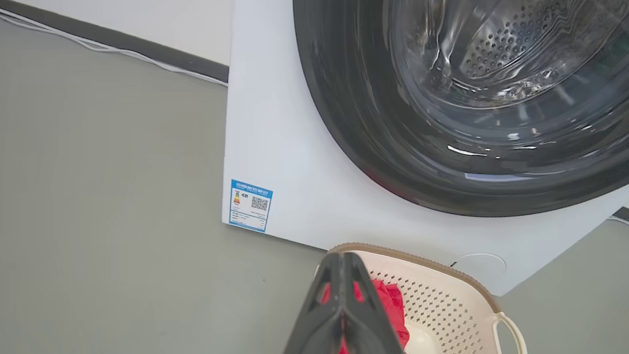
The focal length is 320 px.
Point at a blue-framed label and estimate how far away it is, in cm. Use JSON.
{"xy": [251, 199], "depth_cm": 54.5}
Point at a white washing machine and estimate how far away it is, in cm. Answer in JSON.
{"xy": [455, 119], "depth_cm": 42.7}
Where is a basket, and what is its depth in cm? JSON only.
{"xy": [455, 316], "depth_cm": 54.3}
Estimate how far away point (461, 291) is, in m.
0.523
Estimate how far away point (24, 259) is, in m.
0.462
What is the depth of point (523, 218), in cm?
51.4
